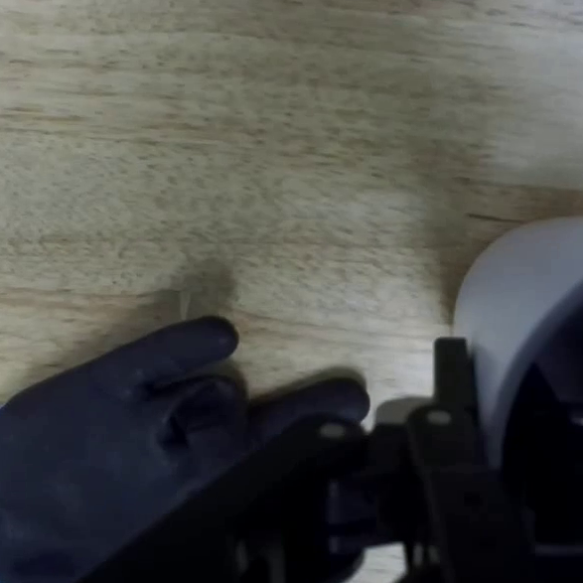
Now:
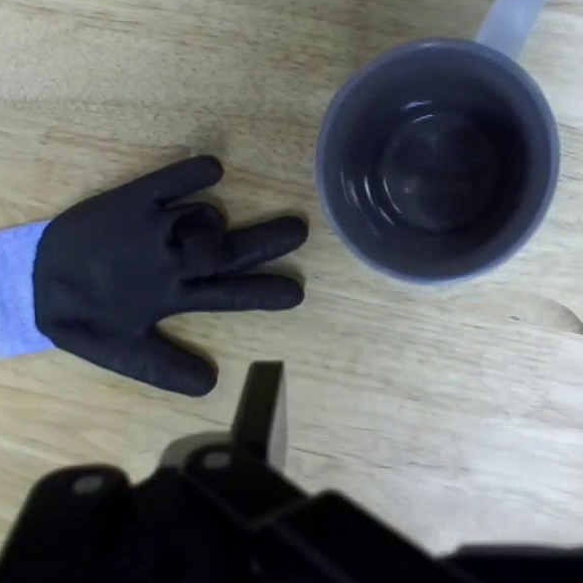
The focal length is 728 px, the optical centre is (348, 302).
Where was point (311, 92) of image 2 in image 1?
[352, 197]
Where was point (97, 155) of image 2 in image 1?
[43, 315]
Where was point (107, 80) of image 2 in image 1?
[42, 207]
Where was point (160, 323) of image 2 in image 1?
hidden
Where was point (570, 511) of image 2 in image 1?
out of view
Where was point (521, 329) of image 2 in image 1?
out of view
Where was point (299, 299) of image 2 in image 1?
hidden
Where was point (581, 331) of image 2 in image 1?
out of view
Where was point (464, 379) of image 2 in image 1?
out of view
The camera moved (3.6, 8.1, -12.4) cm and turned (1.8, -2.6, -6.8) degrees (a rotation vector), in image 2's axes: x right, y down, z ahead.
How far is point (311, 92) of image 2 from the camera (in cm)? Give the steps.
In image 1: (352, 197)
Lens distortion: small
With the camera's turn undone = (352, 197) rotated by (-1.8, 2.6, 6.8) degrees = (396, 223)
Disparity in y = 223 - 92 = 131 px
Pixels from centre = 223 - 302 = -79 px
Depth = (focal length * move down - pixels from centre * move ahead) / disparity = (728 * 8.1 - (-79) * (-12.4)) / 131 = (5896.8 - 979.6) / 131 = 4917.2 / 131 = 37.5 cm
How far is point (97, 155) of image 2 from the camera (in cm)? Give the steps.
In image 1: (43, 315)
Lens distortion: small
With the camera's turn undone = (43, 315) rotated by (-1.8, 2.6, 6.8) degrees = (80, 304)
Disparity in y = 304 - 155 = 149 px
Pixels from centre = 304 - 302 = 2 px
Depth = (focal length * move down - pixels from centre * move ahead) / disparity = (728 * 8.1 - 2 * (-12.4)) / 149 = (5896.8 - (-24.8)) / 149 = 5921.6 / 149 = 39.7 cm
